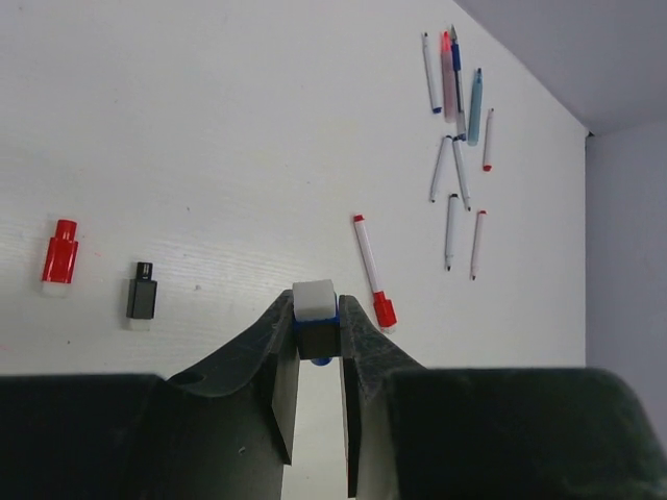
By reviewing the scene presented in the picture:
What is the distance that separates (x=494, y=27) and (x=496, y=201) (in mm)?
232

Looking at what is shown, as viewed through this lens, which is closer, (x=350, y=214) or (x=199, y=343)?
(x=199, y=343)

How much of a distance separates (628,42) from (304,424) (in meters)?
0.630

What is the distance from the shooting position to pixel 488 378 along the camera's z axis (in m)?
0.033

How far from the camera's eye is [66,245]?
213mm

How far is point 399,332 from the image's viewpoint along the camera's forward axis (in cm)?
39.4

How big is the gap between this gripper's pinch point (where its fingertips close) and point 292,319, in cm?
3.2

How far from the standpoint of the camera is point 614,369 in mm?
724

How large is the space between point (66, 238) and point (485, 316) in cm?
43.7

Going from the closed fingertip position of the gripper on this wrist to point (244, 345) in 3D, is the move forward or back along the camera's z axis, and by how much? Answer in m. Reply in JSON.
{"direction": "back", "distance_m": 0.056}

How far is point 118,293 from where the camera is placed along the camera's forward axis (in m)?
0.237

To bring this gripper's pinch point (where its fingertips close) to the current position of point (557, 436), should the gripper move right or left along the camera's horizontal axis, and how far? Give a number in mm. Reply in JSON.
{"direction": "right", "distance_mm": 23}

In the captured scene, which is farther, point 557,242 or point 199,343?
point 557,242

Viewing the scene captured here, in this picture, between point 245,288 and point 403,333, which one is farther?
point 403,333

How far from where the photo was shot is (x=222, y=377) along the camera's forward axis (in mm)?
74

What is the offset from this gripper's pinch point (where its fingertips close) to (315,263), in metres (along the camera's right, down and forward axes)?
(-0.011, -0.010, 0.183)

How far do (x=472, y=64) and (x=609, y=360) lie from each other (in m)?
0.583

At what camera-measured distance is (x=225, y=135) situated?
287mm

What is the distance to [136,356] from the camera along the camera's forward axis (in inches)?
9.52

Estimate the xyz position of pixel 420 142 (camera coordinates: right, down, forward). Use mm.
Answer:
(89, -120, 430)

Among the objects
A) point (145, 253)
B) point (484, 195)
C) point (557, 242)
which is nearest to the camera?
point (145, 253)

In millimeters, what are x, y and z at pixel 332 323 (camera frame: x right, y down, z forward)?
(-1, 20, 119)

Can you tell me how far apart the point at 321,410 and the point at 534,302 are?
0.394m

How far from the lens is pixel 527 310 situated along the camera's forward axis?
56.9 centimetres

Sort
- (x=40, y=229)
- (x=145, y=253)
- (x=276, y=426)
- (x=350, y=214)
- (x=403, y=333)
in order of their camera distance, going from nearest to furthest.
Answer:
(x=276, y=426) < (x=40, y=229) < (x=145, y=253) < (x=350, y=214) < (x=403, y=333)

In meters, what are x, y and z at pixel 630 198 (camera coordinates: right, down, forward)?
(0.543, -0.106, 0.746)

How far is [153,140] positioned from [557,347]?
62.9 cm
